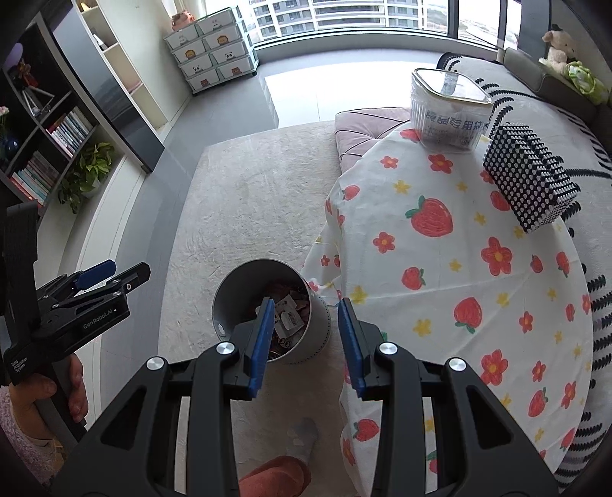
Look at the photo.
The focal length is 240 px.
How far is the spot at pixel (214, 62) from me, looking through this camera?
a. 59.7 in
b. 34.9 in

a

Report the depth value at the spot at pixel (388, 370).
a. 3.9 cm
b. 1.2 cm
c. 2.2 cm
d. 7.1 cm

d

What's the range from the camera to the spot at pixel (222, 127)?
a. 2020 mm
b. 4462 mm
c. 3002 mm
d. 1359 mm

d

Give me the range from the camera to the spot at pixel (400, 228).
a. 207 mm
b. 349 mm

b

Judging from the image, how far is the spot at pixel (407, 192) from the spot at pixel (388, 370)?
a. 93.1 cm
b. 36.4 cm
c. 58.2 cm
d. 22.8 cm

b

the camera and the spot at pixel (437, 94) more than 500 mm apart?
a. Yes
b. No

b

